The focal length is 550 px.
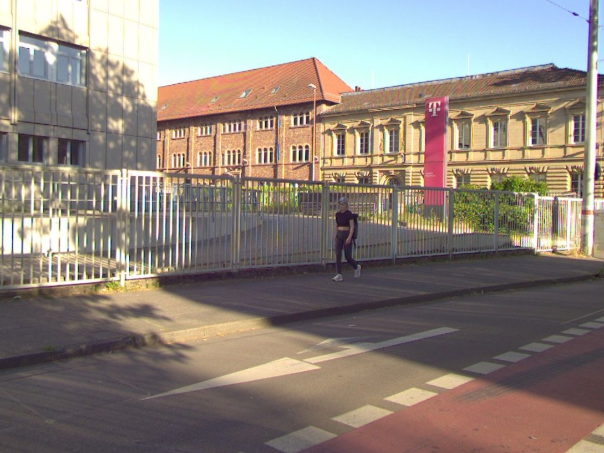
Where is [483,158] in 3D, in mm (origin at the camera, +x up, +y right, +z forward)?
(5262, 14260, 46393)

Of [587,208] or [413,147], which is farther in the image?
[413,147]

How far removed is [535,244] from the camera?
19245 millimetres

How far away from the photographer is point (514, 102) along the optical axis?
45.1 meters

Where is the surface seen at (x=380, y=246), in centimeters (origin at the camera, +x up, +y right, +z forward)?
(-48, 197, 1464)

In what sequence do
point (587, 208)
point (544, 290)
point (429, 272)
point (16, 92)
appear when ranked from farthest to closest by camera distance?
point (16, 92)
point (587, 208)
point (429, 272)
point (544, 290)

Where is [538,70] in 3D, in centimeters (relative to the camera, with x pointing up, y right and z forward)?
(1215, 1881, 4727)

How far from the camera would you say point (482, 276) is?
1297 cm

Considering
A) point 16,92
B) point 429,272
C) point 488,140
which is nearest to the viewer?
point 429,272

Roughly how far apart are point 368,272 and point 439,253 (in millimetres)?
3910

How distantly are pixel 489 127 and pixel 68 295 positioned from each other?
43.2 metres

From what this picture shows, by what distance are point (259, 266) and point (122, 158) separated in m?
24.2

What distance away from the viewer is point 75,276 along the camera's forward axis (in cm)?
851

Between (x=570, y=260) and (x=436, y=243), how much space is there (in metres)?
4.31

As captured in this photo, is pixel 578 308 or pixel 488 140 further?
pixel 488 140

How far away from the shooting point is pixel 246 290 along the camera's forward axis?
9550mm

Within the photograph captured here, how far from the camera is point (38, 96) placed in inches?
1100

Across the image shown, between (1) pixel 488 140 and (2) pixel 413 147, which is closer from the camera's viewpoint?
(1) pixel 488 140

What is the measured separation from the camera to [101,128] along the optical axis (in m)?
31.3

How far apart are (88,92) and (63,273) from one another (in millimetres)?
23406

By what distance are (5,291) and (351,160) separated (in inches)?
1856

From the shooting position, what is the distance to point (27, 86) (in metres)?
27.4

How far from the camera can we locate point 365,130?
52625mm
